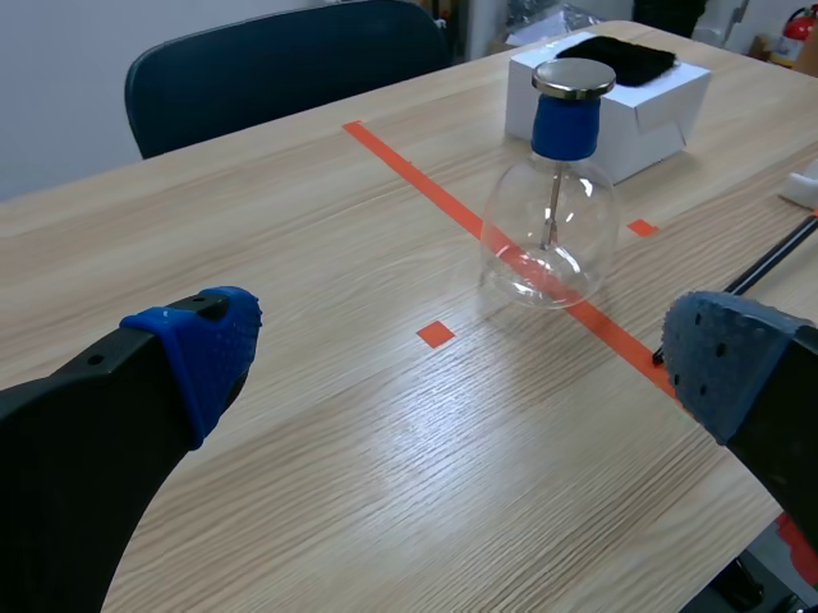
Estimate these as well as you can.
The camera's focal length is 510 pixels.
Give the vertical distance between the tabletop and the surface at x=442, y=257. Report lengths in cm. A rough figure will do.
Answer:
about 0 centimeters
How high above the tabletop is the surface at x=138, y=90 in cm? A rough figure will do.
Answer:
about 4 centimeters
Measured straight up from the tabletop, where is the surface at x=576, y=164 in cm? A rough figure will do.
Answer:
about 10 centimeters
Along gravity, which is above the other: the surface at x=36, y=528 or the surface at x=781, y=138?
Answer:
the surface at x=36, y=528
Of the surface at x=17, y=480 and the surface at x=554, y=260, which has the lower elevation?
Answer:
the surface at x=554, y=260
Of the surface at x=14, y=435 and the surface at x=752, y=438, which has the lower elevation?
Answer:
the surface at x=752, y=438
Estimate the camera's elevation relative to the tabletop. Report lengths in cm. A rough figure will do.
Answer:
about 27 centimeters
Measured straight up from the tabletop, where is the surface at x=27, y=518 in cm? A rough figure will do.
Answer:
about 21 centimeters
